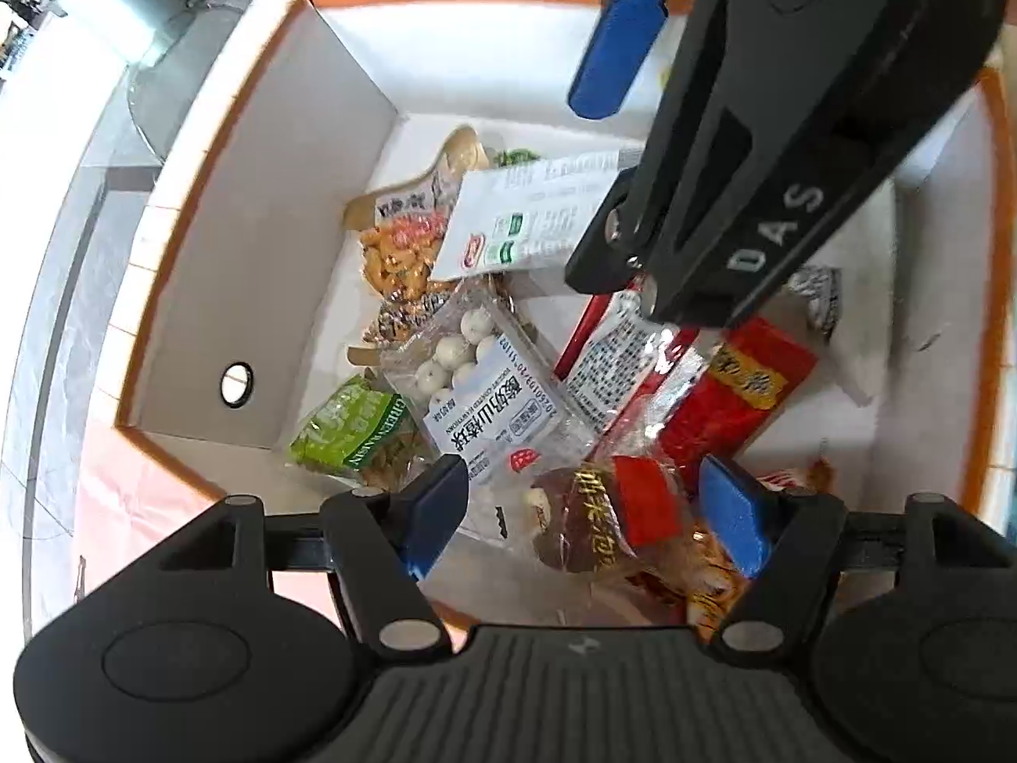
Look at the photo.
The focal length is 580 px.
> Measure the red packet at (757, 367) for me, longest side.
Along its longest axis, the red packet at (757, 367) measures 5.7 centimeters.
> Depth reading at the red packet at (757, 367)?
The distance from the camera to the red packet at (757, 367) comes out to 19.0 centimeters.
